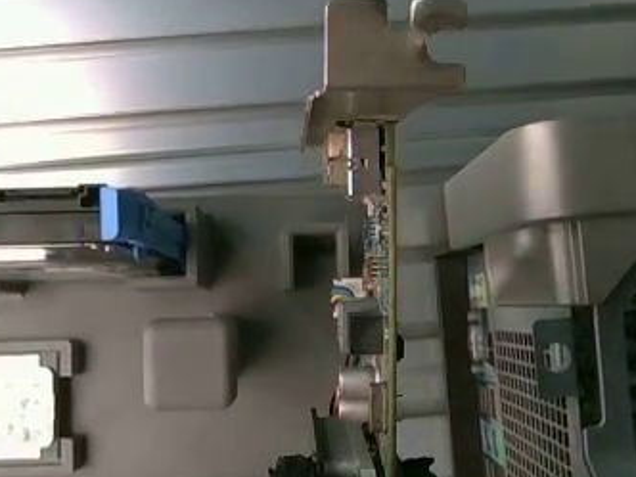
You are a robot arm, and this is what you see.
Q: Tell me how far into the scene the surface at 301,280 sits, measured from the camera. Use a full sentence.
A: The distance between the lens and the surface at 301,280 is 37.2 centimeters.
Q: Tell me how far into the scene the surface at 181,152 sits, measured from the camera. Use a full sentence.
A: The distance between the lens and the surface at 181,152 is 39.5 centimeters.
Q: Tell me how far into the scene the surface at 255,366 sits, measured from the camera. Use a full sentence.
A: The distance between the lens and the surface at 255,366 is 38.0 centimeters.
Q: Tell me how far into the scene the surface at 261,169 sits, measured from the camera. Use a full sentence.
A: The distance between the lens and the surface at 261,169 is 39.4 centimeters.
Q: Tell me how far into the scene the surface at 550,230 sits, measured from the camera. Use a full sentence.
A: The distance between the lens and the surface at 550,230 is 23.2 centimeters.
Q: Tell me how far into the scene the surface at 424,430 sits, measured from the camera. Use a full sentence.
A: The distance between the lens and the surface at 424,430 is 38.2 centimeters.
